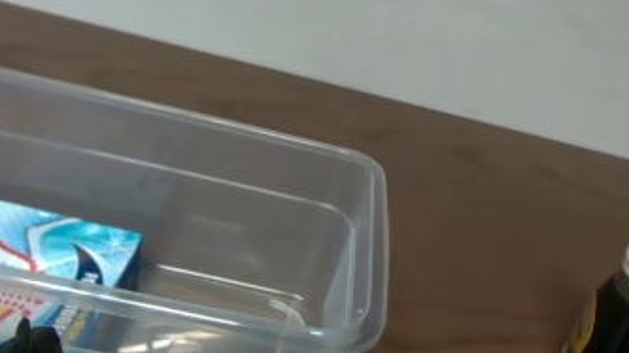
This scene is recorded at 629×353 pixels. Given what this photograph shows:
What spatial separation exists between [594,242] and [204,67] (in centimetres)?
38.0

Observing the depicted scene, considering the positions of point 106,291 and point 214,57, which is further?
point 214,57

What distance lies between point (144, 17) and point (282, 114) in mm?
178

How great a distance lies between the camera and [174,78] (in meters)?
0.558

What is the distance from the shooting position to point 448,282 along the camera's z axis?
39.6 centimetres

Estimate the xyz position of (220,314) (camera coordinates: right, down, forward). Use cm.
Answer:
(-2.9, 4.4, 19.9)

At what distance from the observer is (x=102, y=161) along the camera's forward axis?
1.057 feet

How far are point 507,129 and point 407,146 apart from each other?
0.138 metres

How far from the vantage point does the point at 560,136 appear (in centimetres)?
60.9

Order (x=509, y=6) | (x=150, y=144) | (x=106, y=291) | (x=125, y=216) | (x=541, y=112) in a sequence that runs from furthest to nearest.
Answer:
(x=541, y=112)
(x=509, y=6)
(x=125, y=216)
(x=150, y=144)
(x=106, y=291)

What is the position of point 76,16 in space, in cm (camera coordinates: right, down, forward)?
(-22.9, -15.6, 60.9)

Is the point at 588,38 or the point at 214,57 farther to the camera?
the point at 214,57

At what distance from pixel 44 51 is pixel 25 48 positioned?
0.016 m

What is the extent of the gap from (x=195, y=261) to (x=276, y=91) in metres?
0.262

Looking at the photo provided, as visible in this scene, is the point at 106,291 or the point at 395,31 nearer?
the point at 106,291

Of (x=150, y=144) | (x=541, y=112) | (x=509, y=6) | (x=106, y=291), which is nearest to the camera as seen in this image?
(x=106, y=291)

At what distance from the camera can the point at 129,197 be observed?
0.333 metres

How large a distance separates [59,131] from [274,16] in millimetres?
309

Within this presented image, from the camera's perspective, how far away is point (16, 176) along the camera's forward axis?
33.4cm

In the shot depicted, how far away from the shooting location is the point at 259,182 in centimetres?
31.6

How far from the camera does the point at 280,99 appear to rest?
1.853 feet

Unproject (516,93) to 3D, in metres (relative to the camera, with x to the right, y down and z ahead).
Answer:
(0.201, -0.083, 0.591)

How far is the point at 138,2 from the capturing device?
0.594 m
